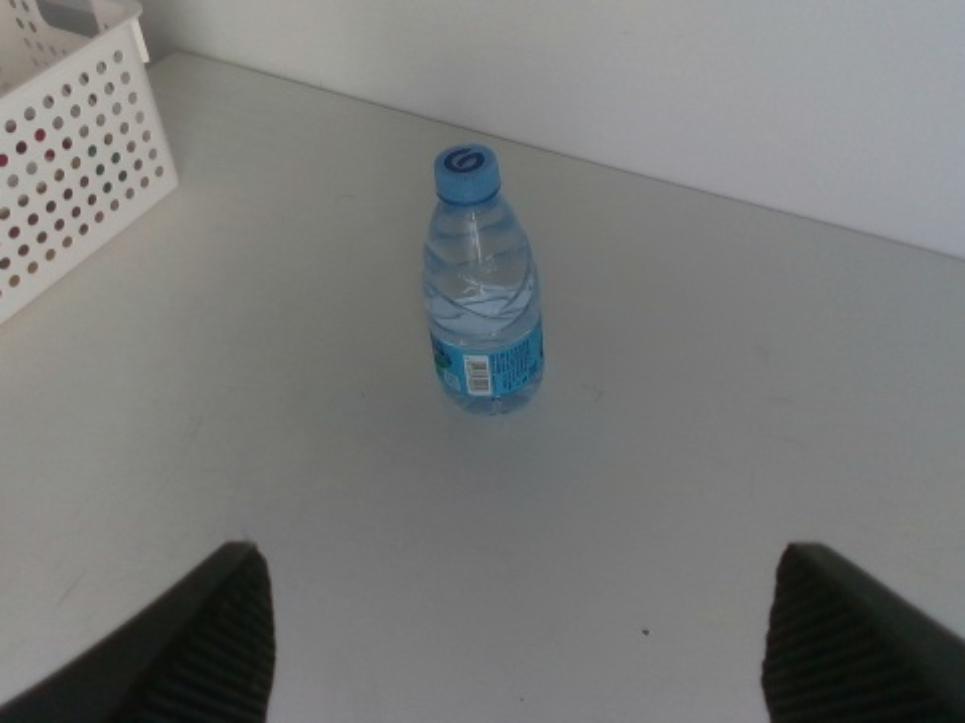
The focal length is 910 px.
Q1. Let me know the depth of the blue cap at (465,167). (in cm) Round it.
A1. 44cm

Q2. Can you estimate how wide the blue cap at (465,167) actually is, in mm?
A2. 30mm

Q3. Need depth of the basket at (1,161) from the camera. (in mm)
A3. 570mm

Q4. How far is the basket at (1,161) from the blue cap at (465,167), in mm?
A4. 321mm

